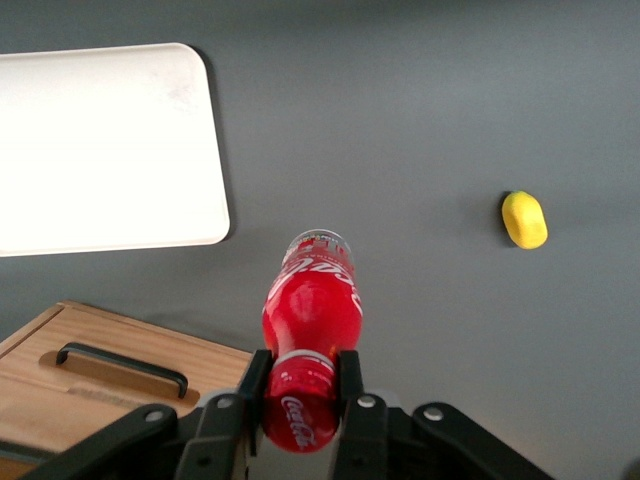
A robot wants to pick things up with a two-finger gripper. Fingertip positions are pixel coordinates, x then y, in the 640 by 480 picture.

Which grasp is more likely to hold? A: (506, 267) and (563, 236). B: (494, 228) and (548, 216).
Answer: B

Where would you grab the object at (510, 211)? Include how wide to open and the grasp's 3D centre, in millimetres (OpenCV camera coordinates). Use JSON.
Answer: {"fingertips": [[491, 235], [550, 204]], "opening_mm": 89, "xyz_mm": [276, -29, 540]}

